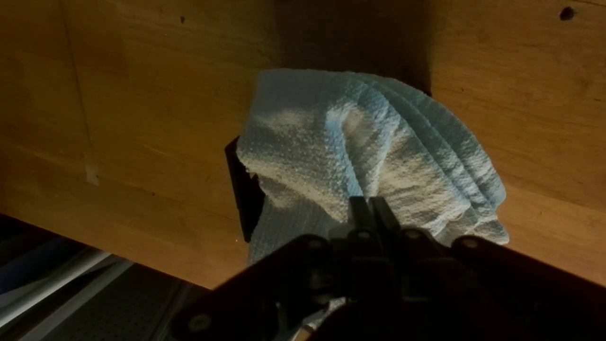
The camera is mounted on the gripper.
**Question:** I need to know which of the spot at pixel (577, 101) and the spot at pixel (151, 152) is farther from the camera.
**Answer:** spot at pixel (151, 152)

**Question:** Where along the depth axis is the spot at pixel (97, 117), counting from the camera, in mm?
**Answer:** 432

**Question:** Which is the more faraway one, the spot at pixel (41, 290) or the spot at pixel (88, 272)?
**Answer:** spot at pixel (88, 272)

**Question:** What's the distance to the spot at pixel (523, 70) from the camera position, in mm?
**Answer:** 278

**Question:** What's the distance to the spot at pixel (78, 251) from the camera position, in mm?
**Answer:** 1257

